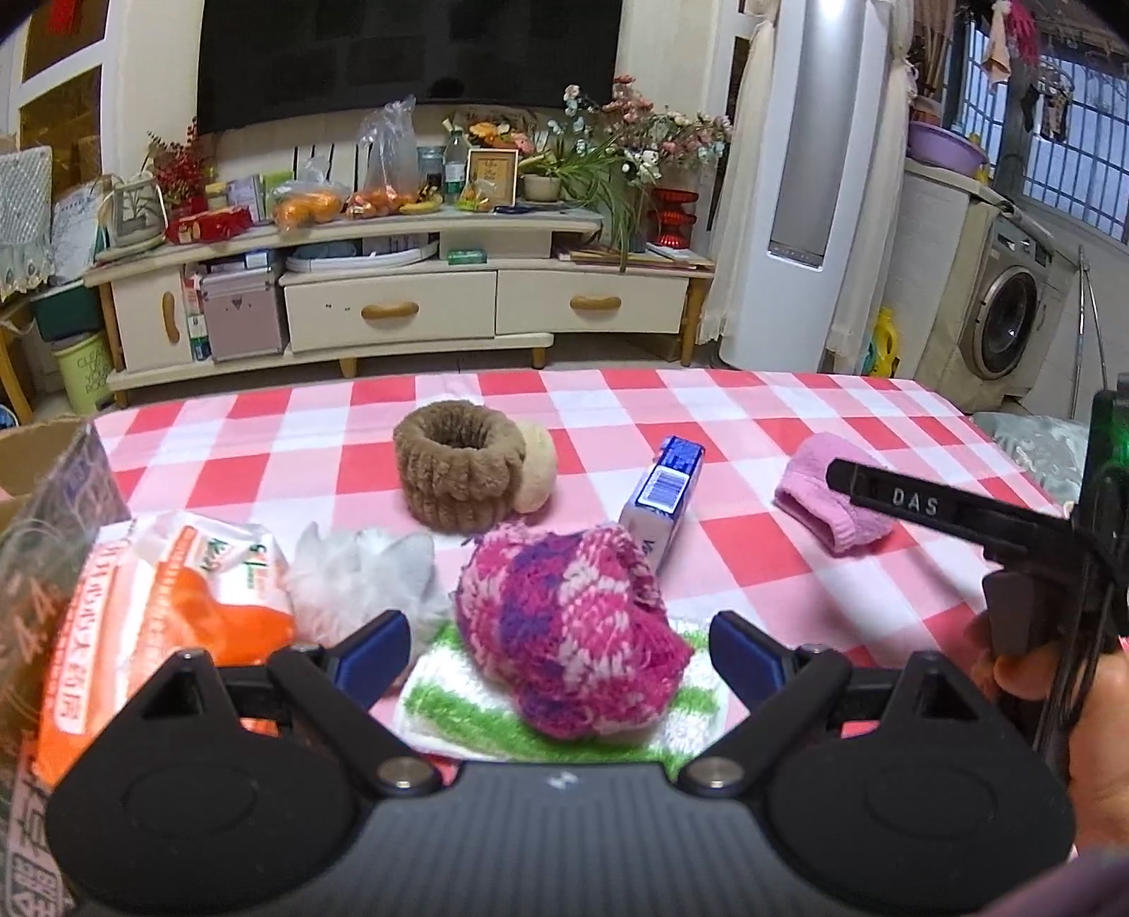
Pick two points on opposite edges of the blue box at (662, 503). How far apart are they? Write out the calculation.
Physical size ~ 2.3 cm
Edge pixels: (636, 492), (684, 512)
Size in pixels = sqrt((684 - 636)**2 + (512 - 492)**2) = 52 px
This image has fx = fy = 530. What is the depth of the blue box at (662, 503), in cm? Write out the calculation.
Distance = focal length * physical size / size in pixels = 530 * 2.3 / 52 = 23.4 cm
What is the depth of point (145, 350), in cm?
100.2
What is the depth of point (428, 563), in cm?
18.8
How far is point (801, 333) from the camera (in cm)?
127.0
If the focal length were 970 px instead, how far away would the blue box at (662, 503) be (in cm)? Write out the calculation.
Distance = focal length * physical size / size in pixels = 970 * 2.3 / 52 = 42.9 cm
